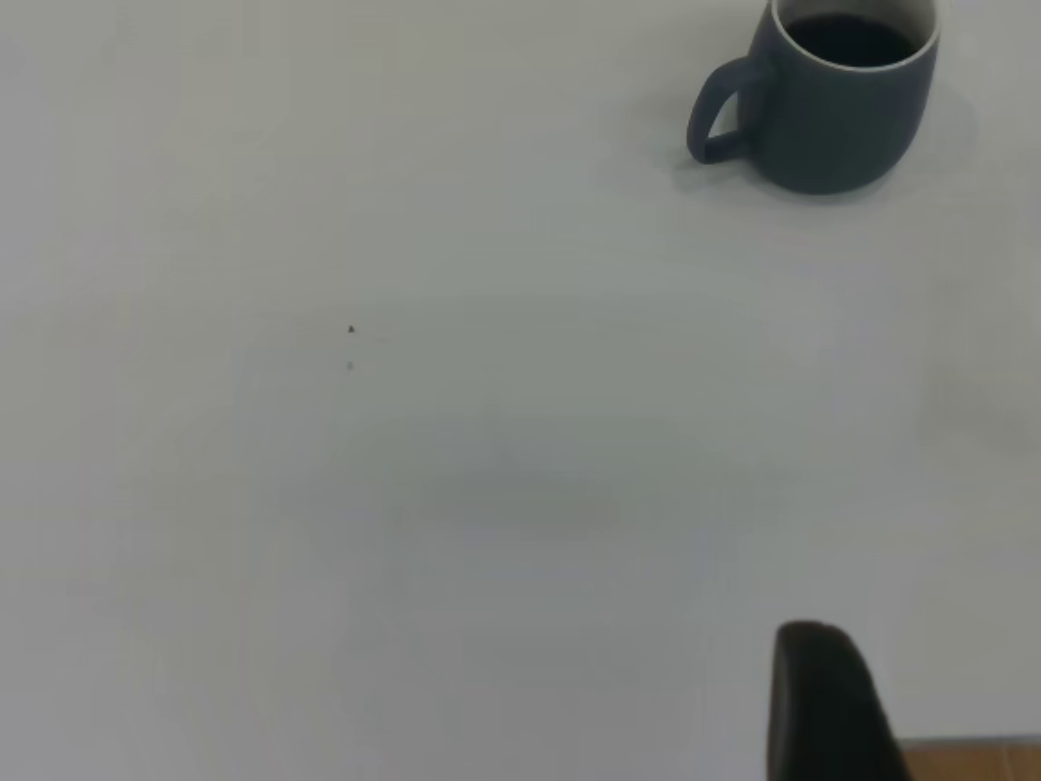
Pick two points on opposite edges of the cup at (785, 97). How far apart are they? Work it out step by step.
Actual size ≈ 11.1 cm
Opposite edges: (698, 97), (926, 97)
Size in the image = 926 - 698 = 228 px
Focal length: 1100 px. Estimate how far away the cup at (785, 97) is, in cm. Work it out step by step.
Depth = focal length · actual size / size in the image = 1100 · 11.1 / 228 = 53.6 cm
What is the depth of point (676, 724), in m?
0.472
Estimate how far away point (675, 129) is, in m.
0.606
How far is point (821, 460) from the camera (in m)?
0.524
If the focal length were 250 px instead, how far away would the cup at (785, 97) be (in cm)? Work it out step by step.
Depth = focal length · actual size / size in the image = 250 · 11.1 / 228 = 12.2 cm
